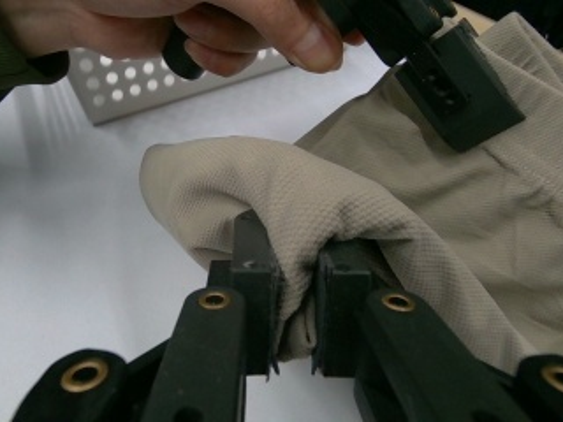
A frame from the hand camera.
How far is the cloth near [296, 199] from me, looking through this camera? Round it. Roughly 0.08 m.
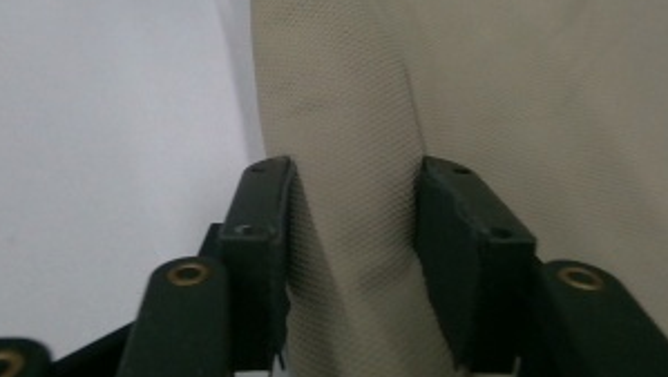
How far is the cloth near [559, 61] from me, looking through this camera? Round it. Roughly 0.12 m.
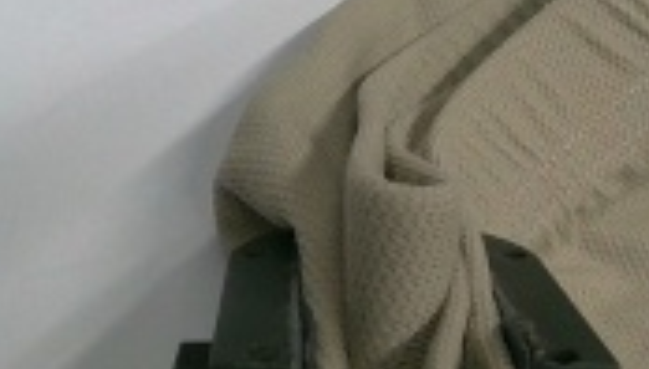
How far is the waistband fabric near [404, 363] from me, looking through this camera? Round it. Roughly 0.08 m.
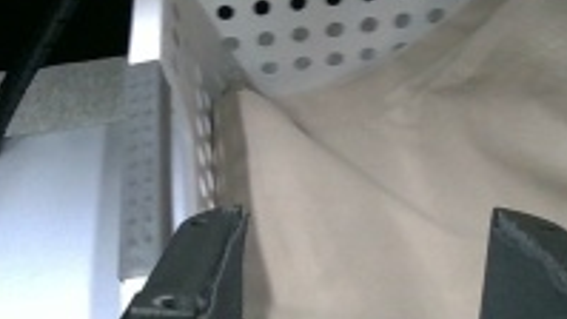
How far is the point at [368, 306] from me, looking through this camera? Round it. Roughly 0.22 m.
